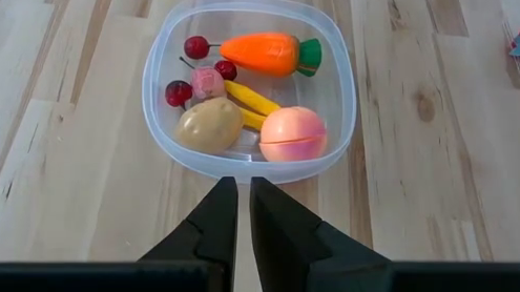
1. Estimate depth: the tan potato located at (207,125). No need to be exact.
27 cm or so.
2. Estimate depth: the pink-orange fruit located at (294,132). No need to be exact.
27 cm or so.
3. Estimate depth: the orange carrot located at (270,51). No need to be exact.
30 cm or so.
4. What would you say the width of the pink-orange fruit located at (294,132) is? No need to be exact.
It measures about 5 cm.
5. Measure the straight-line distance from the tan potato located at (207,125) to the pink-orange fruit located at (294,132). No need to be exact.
7 cm
